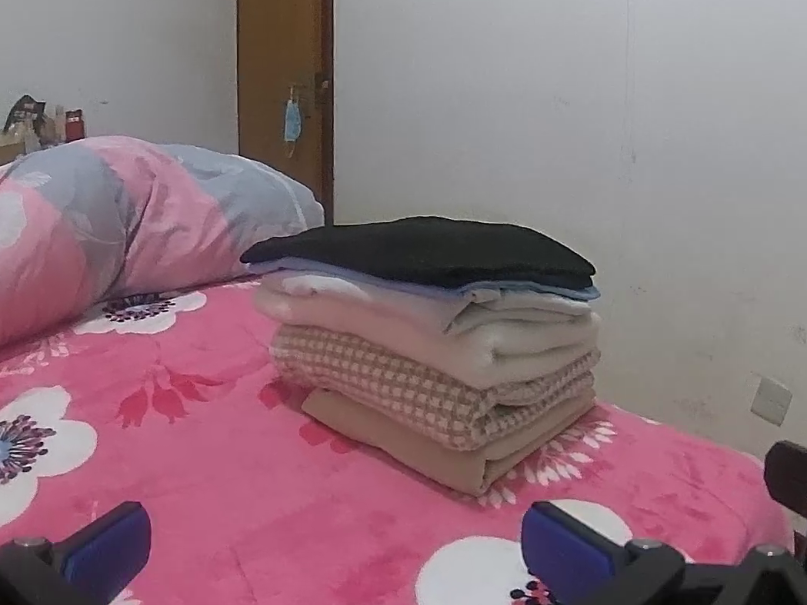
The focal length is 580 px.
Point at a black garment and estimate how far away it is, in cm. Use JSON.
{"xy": [418, 250], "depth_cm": 42.3}
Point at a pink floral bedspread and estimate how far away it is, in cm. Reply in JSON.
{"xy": [294, 546], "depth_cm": 42.8}
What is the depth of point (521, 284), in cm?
42.9
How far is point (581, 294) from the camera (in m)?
0.496
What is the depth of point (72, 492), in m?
0.489
